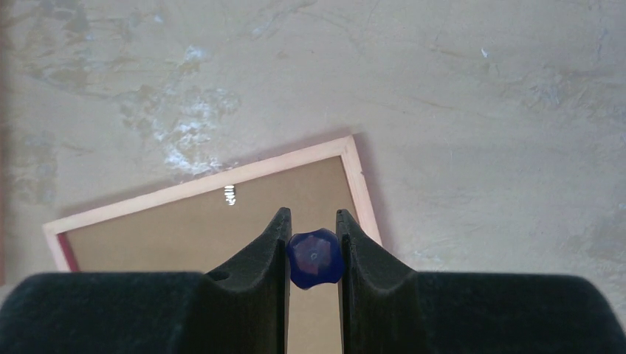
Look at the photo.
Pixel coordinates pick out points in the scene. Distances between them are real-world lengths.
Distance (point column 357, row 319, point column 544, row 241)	0.281 meters
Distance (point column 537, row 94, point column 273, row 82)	0.228 meters
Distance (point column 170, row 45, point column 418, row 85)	0.233 meters
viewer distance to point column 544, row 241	0.284 meters
